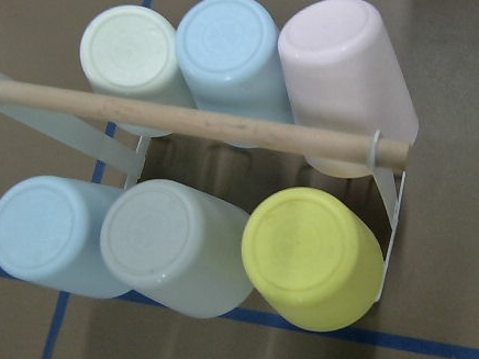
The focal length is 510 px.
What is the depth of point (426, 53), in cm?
42.2
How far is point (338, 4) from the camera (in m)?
0.274
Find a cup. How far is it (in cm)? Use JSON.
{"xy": [45, 224], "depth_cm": 26.6}
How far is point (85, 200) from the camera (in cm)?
27.3
